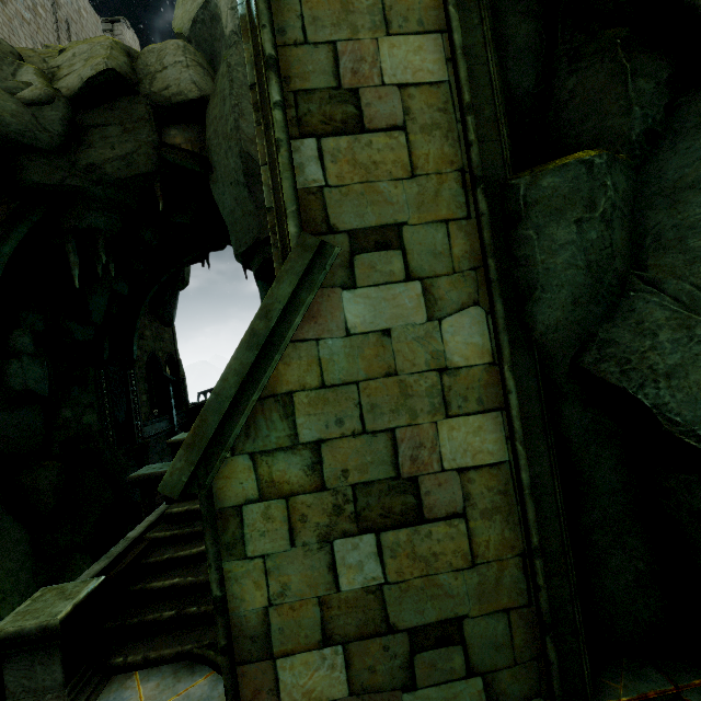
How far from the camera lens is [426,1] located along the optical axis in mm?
3031

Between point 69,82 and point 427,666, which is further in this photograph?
point 69,82

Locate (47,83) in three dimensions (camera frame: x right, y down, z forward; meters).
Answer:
(-10.54, -9.29, 12.20)

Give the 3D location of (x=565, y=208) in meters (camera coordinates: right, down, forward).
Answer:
(1.68, -1.11, 2.74)

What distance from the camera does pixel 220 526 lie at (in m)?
2.76

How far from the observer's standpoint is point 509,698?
2.88m

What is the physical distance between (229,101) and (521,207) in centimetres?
1233

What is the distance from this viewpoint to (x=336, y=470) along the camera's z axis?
2.84 meters

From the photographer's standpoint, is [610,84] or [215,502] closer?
[215,502]

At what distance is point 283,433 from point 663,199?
353 cm

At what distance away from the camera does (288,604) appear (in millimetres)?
2779

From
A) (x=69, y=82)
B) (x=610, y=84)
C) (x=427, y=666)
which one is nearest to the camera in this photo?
(x=427, y=666)

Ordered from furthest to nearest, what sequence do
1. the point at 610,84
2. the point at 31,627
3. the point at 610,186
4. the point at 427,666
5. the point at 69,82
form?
the point at 69,82, the point at 31,627, the point at 610,84, the point at 427,666, the point at 610,186

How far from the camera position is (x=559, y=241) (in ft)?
9.10

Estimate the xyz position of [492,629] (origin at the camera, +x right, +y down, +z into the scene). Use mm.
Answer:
(1170, 2299, 2891)

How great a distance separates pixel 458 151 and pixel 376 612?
3.89 metres

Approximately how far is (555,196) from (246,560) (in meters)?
3.75

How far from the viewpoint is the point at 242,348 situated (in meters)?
2.73

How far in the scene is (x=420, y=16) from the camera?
3023 mm

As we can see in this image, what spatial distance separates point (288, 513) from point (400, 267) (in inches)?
86.5

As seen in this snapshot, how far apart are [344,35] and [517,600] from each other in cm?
496

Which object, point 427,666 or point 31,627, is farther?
point 31,627

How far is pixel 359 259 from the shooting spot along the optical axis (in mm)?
2914
